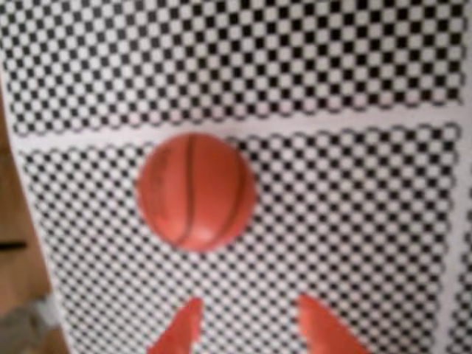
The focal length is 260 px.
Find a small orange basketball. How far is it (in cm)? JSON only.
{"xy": [195, 190], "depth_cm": 10.7}
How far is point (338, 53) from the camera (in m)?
0.138
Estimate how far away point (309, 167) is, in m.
0.156
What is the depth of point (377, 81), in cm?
14.0
